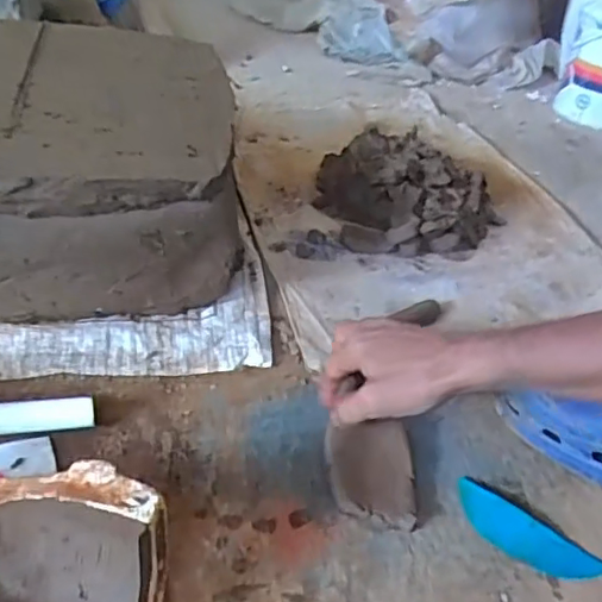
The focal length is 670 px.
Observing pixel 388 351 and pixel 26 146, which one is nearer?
pixel 388 351

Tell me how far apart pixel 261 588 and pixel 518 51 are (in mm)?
1188

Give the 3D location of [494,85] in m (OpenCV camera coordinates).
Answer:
(0.377, -0.421, 1.300)

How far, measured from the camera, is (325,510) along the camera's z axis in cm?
52.6

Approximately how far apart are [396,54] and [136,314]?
0.935 meters

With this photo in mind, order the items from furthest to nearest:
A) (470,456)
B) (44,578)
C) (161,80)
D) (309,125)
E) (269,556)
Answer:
(309,125), (161,80), (470,456), (269,556), (44,578)

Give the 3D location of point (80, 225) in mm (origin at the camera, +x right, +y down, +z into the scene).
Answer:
(-193, -66, 583)

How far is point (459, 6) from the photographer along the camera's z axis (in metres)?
1.321

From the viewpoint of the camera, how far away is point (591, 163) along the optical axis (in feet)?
3.550

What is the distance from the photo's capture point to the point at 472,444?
0.595 meters

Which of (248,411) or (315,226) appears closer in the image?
(248,411)

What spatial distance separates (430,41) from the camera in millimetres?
1315

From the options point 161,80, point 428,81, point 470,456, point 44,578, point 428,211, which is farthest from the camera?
point 428,81

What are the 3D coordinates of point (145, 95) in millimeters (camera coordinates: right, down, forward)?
(-163, -216, 699)

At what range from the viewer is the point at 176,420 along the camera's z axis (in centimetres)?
58.7

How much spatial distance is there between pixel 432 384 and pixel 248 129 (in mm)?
685

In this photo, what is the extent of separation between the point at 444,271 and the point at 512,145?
0.451m

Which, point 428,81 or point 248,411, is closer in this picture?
point 248,411

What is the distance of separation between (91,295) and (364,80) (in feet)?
2.843

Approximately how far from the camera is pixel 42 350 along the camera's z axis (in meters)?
0.622

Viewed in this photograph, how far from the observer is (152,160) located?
1.964ft

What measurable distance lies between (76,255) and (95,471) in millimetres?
237

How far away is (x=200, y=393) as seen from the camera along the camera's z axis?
0.614 metres
